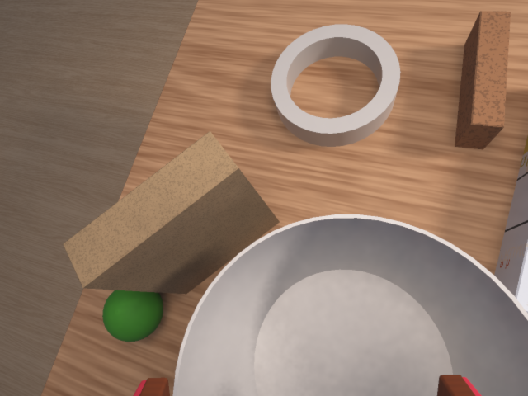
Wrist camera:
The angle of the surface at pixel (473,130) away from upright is 0°.
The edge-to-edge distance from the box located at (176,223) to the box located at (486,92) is 146 mm.
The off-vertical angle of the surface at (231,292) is 10°.
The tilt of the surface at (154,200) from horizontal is 0°.
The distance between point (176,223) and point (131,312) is 107 mm.
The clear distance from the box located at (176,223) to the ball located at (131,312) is 12 mm.
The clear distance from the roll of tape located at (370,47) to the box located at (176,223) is 61 mm.
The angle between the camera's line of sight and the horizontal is 69°.
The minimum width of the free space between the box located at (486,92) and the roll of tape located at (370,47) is 48 mm.
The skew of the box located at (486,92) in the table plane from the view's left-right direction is 77°.
